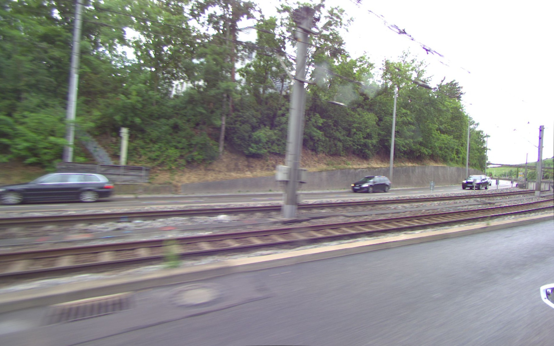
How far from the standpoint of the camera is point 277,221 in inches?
361

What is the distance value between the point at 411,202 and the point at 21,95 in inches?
937

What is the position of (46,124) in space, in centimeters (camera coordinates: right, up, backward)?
(-1303, 273, -1587)

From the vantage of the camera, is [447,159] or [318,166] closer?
[318,166]

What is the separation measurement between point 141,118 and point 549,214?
22608mm

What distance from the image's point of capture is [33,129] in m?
14.8

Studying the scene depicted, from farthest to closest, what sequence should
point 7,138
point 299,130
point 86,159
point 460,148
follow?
point 460,148 > point 86,159 > point 7,138 > point 299,130

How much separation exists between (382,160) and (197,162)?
77.9 feet

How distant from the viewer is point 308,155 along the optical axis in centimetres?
2764

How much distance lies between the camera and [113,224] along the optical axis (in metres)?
7.63

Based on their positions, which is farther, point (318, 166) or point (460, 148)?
point (460, 148)

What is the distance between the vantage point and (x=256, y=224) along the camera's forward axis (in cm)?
860

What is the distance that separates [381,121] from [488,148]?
2254 inches

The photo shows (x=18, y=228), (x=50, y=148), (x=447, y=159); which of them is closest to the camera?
(x=18, y=228)

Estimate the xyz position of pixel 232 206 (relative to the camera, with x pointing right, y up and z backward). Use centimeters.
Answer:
(-165, -108, -1002)

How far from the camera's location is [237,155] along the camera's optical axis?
2315 cm

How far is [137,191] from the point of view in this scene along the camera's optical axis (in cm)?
1688

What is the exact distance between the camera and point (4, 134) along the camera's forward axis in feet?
49.9

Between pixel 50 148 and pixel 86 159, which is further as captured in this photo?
pixel 86 159

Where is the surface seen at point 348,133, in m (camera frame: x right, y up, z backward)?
(7.83, 4.60, -32.24)

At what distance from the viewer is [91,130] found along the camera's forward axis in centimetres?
1886

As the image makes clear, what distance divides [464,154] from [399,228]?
2230 inches

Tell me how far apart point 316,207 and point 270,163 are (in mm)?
13124
